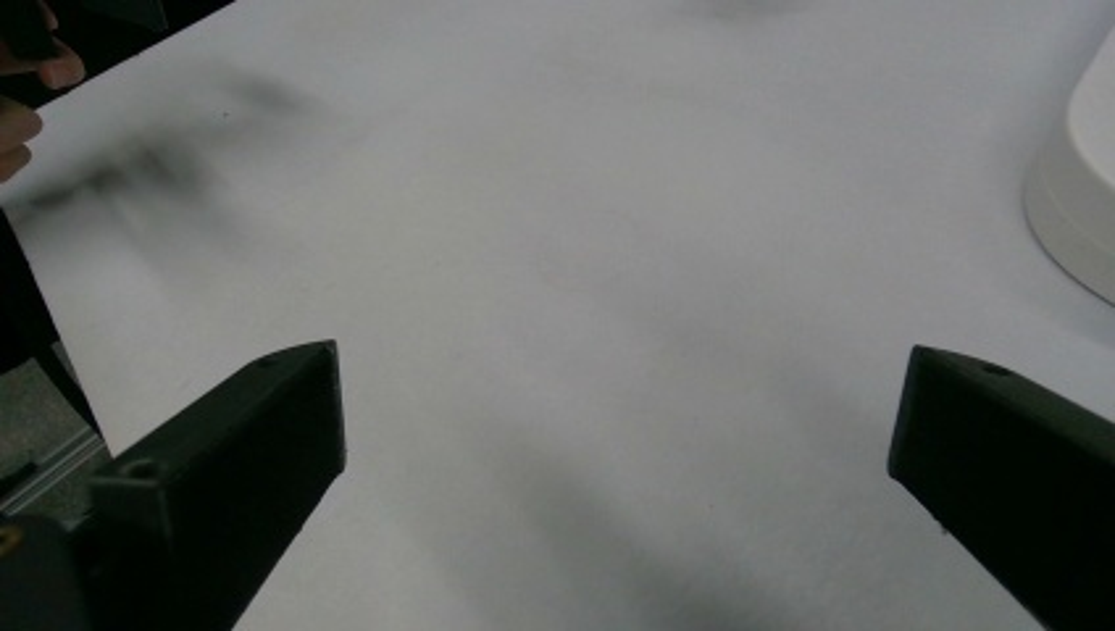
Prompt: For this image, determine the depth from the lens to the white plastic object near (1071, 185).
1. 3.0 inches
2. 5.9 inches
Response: 2

